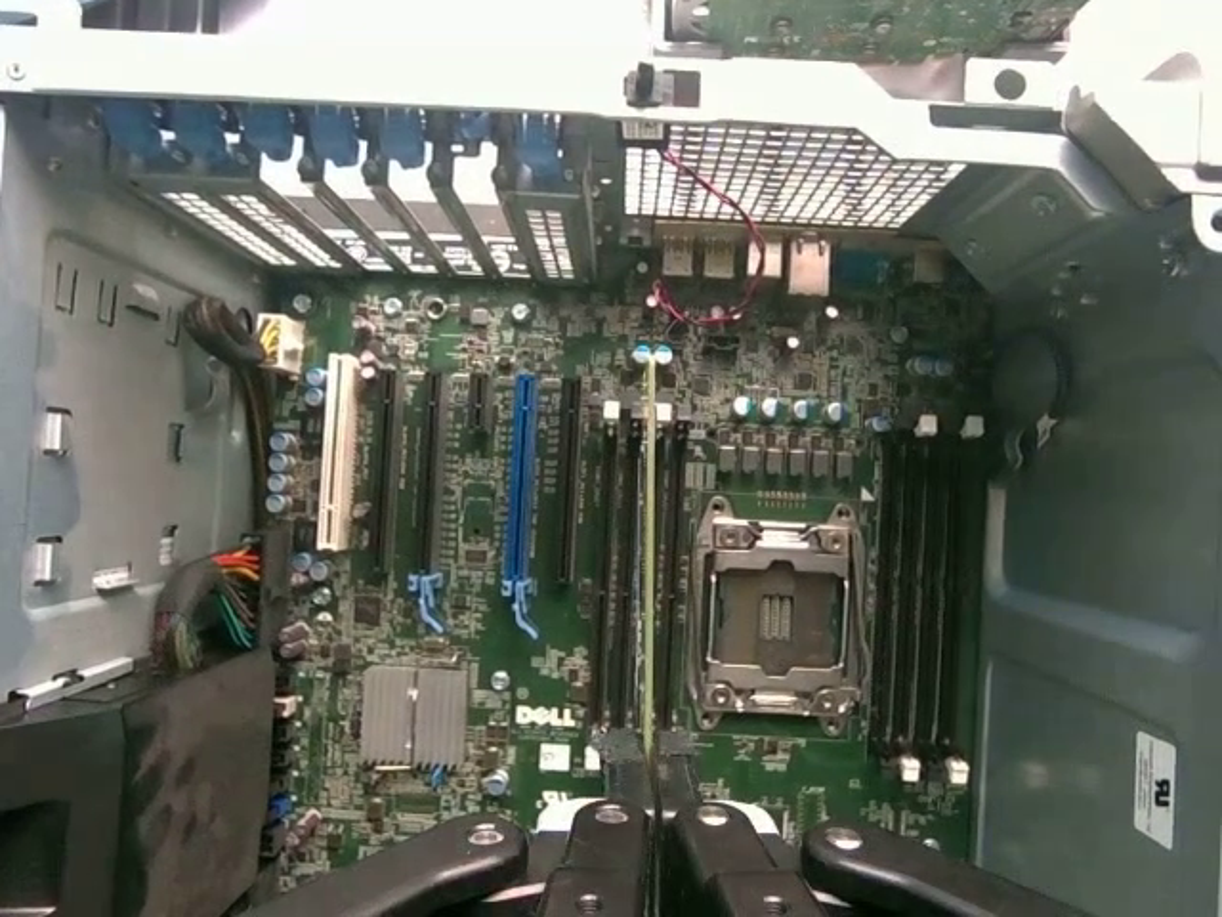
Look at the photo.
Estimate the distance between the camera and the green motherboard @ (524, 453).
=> Roughly 33.4 centimetres
